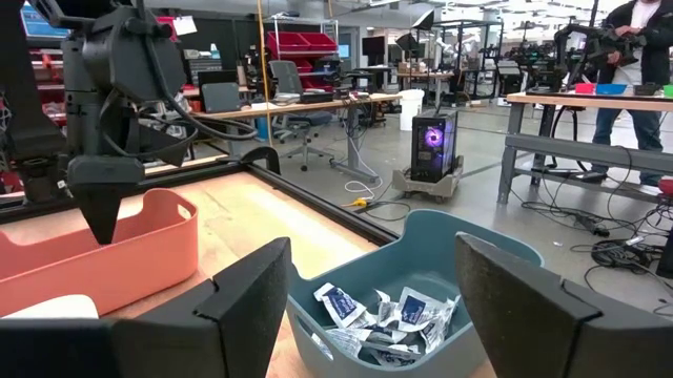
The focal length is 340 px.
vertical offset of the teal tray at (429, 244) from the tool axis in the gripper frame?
5.2 in down

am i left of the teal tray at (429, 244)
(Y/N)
Y

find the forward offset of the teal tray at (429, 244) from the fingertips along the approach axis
9.3 in

